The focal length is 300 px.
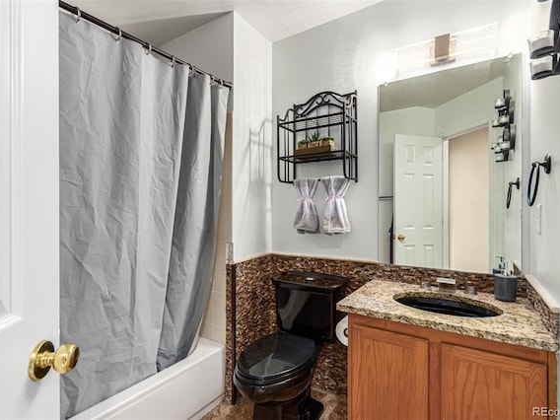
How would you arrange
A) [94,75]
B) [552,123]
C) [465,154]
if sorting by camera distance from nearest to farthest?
[552,123] < [94,75] < [465,154]

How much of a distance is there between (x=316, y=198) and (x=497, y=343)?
4.26ft

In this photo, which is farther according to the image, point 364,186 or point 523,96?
point 364,186

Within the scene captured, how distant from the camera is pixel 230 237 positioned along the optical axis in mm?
1980

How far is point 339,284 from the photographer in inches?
73.7

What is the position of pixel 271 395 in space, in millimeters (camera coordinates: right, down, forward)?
(-40, 886, 1422)

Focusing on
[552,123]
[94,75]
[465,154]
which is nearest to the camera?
[552,123]

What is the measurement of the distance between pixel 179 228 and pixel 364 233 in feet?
3.82

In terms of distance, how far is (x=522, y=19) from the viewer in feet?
4.94

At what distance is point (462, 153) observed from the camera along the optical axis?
5.45 feet

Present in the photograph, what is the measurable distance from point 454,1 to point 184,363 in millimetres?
2577

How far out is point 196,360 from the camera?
1781mm

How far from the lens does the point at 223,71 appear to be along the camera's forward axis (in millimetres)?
2031

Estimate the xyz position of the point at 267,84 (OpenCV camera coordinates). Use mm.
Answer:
(-95, -970, 2305)

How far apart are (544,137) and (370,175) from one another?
2.96 ft

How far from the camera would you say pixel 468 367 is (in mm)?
1151

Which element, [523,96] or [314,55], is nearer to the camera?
[523,96]

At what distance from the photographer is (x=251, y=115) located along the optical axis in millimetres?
2155

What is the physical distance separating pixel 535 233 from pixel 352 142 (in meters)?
1.10

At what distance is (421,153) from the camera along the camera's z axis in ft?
5.84

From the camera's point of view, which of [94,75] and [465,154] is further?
[465,154]

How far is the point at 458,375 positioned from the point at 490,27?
1719 millimetres

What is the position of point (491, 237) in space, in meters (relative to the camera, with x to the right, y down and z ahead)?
(1.13, 0.15, 1.59)
